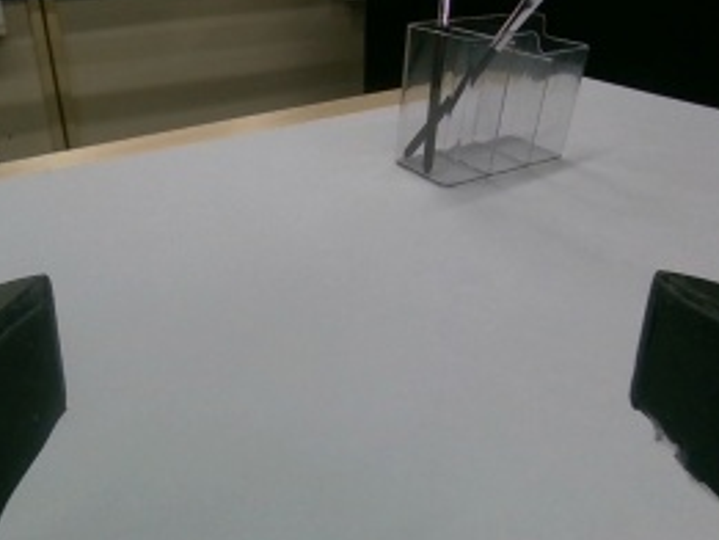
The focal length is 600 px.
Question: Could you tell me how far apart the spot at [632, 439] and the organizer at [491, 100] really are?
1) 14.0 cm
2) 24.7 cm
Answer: 2

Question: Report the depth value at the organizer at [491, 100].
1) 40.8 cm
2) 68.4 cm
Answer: 1

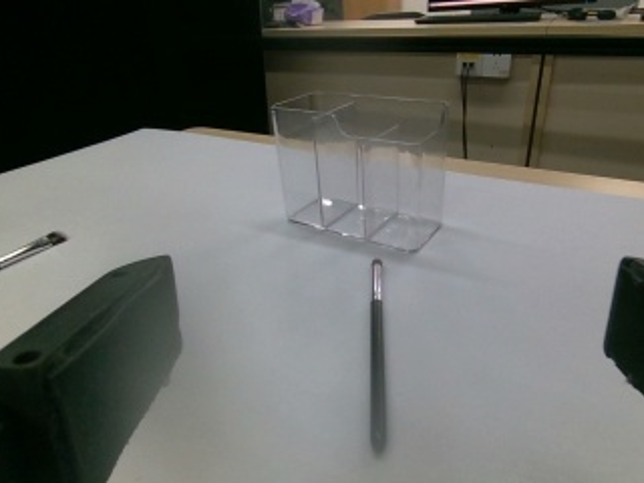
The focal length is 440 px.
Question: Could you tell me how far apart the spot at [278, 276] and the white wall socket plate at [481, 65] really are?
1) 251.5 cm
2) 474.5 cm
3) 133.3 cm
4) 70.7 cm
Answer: 3

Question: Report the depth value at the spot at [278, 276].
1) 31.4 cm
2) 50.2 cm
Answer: 1

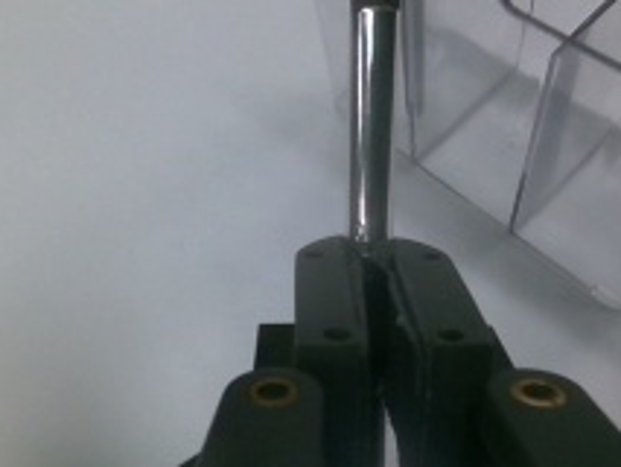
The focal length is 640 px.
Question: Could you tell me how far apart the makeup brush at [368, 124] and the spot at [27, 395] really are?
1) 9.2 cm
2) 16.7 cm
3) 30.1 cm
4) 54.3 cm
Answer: 2

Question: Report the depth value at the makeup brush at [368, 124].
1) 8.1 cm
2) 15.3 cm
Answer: 1

